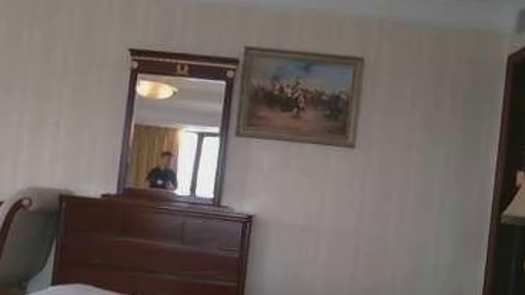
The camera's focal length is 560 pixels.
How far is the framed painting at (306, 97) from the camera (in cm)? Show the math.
Actual span ≈ 76.5 cm
Edge pixels: (241, 91), (358, 102)
Apparent span = √((358 - 241)² + (102 - 91)²) = 118 px
Distance = focal length · actual span / apparent span = 560 · 76.5 / 118 = 363.1 cm
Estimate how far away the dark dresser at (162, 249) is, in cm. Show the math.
Actual span ≈ 110.0 cm
Edge pixels: (59, 234), (245, 261)
Apparent span = √((245 - 59)² + (261 - 234)²) = 188 px
Distance = focal length · actual span / apparent span = 560 · 110.0 / 188 = 327.7 cm
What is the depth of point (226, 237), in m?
3.256
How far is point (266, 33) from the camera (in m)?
3.719
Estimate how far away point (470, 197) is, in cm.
362.7
